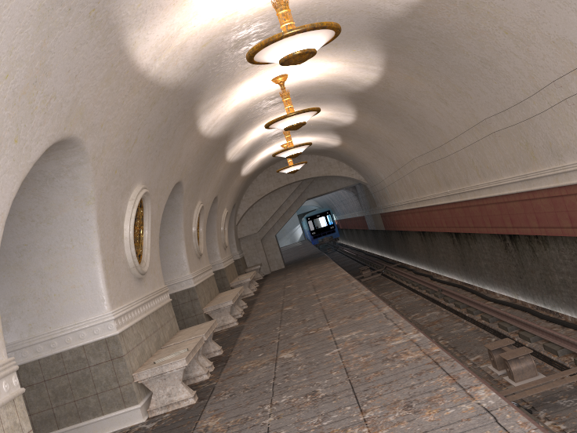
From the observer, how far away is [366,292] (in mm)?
12460

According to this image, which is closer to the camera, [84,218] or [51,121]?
[51,121]

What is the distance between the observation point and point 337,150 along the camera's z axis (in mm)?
23304

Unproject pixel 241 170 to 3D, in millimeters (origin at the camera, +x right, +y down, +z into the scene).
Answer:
(-1398, -1355, 20455)

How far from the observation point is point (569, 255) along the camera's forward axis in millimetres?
9631

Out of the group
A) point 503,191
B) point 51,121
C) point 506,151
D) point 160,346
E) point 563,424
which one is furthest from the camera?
point 503,191

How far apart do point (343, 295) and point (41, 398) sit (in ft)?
21.7

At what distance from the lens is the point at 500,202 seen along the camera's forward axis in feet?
38.0

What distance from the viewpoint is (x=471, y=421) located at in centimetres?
445

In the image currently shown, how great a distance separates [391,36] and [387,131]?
267 inches

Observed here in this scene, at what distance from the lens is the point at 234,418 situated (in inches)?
254

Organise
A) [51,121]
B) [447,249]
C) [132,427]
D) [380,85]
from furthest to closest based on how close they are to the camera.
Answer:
[447,249]
[380,85]
[132,427]
[51,121]

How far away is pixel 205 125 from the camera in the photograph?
38.2 ft

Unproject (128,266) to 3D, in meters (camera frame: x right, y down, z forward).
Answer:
(-2.01, 0.62, 8.75)

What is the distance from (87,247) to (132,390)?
1609mm

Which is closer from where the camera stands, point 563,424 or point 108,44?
point 108,44

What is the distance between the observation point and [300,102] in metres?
14.8

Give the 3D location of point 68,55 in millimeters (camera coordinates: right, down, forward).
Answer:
(-1684, -1233, 5274)

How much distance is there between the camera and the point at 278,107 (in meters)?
14.7

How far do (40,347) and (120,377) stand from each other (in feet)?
3.03

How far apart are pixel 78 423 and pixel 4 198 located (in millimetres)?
3485

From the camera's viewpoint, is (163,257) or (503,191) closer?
(503,191)

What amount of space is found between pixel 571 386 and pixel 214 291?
31.4 ft
